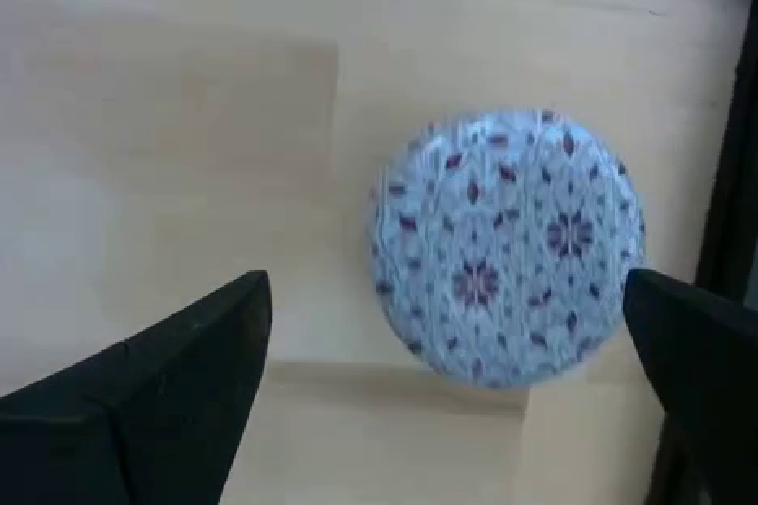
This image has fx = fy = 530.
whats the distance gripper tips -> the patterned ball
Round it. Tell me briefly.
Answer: 2 cm away.
